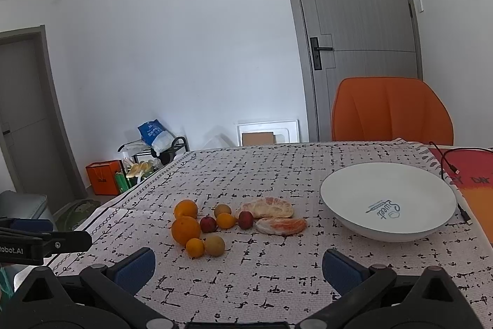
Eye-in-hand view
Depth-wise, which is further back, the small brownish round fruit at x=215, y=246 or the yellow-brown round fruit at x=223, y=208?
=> the yellow-brown round fruit
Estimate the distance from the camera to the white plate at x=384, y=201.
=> 35.5 centimetres
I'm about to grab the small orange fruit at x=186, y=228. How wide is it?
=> 4.0 centimetres
